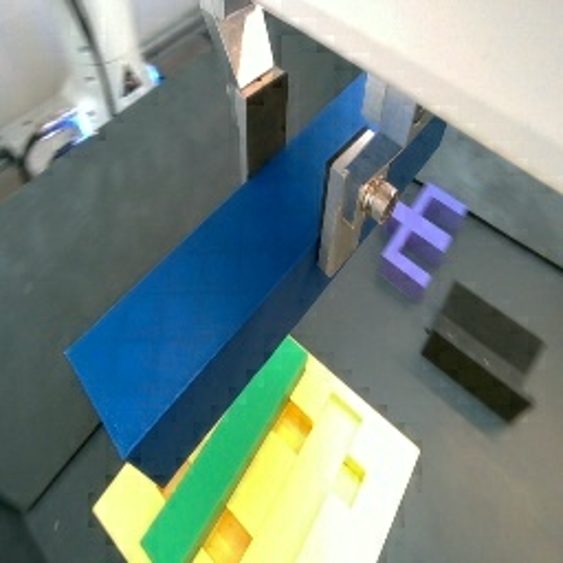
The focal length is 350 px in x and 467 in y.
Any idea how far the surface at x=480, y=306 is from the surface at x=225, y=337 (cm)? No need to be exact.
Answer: about 44cm
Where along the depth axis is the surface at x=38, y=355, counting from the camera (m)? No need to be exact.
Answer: about 0.37m
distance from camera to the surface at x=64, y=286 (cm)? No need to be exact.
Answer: about 39cm
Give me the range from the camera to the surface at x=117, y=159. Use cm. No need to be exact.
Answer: about 42cm
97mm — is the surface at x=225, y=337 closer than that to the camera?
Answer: no
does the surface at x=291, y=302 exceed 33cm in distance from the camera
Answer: no
